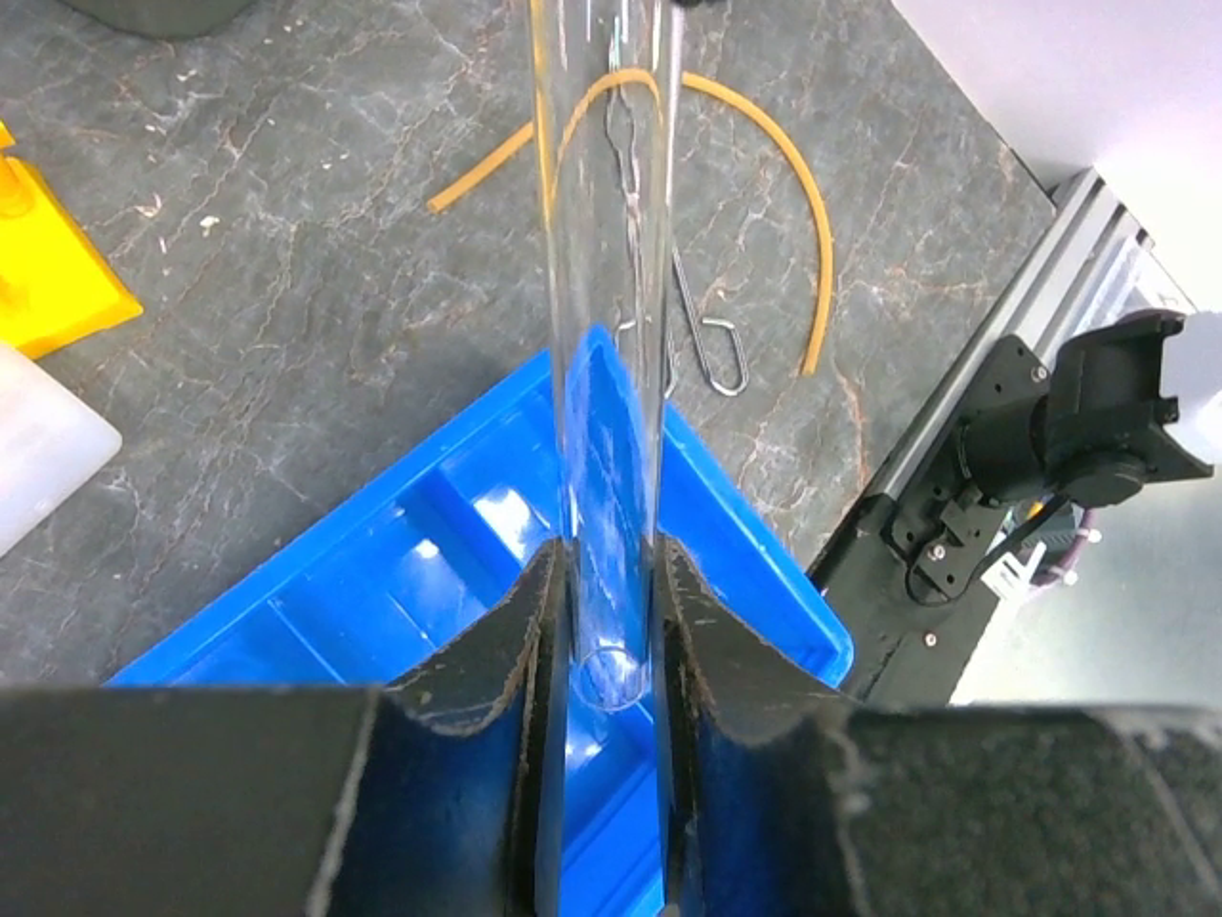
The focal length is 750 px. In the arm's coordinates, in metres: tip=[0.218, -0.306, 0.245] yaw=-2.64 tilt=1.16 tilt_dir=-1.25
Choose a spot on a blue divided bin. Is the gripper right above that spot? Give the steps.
Blue divided bin: pixel (434, 539)
Going straight down, the gripper lands at: (442, 608)
Error right in the image ≈ -0.006 m
Error up in the image ≈ 0.033 m
Image right, in the arm's axes = (cos(yaw), sin(yaw)) = (cos(-2.64), sin(-2.64)) = (-0.877, -0.481)
Image up, in the arm's axes = (-sin(yaw), cos(yaw)) = (0.481, -0.877)
Move = error right × image right + error up × image up = -0.006 × (-0.877, -0.481) + 0.033 × (0.481, -0.877) = (0.021, -0.026) m
Target = tip + move = (0.218, -0.306) + (0.021, -0.026) = (0.239, -0.332) m
Distance to move = √(0.021² + (-0.026)²) = 0.033 m
Lined up (within 0.02 m)? 0.033 ≥ 0.02, so no
